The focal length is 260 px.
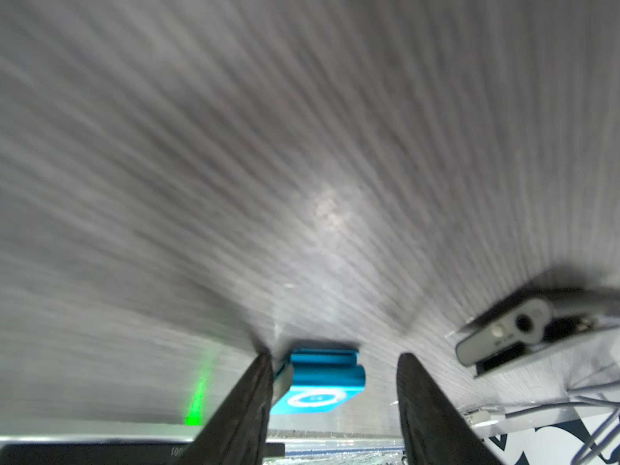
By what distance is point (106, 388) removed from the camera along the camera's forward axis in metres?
0.103

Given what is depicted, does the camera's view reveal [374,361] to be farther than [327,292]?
Yes

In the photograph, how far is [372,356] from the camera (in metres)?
0.105

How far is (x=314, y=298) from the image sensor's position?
0.067 metres

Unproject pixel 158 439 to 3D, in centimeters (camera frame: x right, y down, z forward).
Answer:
(-9.6, 12.4, 18.0)

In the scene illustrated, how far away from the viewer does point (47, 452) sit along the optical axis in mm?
156

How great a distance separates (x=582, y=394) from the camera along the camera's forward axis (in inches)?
9.96

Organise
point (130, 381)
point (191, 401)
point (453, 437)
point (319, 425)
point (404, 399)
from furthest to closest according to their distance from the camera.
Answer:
1. point (319, 425)
2. point (191, 401)
3. point (130, 381)
4. point (404, 399)
5. point (453, 437)

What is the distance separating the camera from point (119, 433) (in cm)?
16.1

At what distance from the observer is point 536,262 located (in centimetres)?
6.3

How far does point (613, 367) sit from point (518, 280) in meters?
0.222

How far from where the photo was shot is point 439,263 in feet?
0.196

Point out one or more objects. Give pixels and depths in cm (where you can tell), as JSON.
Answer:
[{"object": "cables", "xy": [614, 433]}, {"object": "table", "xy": [313, 160], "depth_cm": 3.8}]

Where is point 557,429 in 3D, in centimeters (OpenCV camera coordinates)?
(67.9, 50.5, 67.3)

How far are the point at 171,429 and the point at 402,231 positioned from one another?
203 mm

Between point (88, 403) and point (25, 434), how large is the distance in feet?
0.177

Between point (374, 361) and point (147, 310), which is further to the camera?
point (374, 361)

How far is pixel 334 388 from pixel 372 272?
0.159 feet
